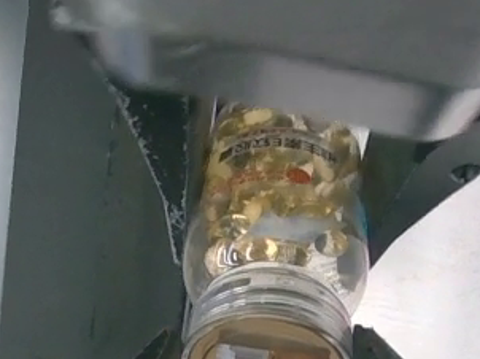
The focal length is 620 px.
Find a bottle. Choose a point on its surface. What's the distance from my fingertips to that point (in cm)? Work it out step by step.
Where the fingertips would meet: at (269, 341), depth ≈ 14.9 cm
Bottle: at (275, 267), depth ≈ 15.2 cm
Ahead = object depth - fingertip depth = 15.2 - 14.9 = 0.3 cm
Right of the fingertips ≈ 0.2 cm
Down from the fingertips ≈ -1.8 cm
Straight-line distance = sqrt(ahead^2 + right^2 + down^2) = sqrt(0.3^2 + 0.2^2 + (-1.8)^2) = 1.8 cm
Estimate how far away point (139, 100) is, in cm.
13.1
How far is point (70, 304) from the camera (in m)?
0.425
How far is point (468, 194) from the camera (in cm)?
38.4
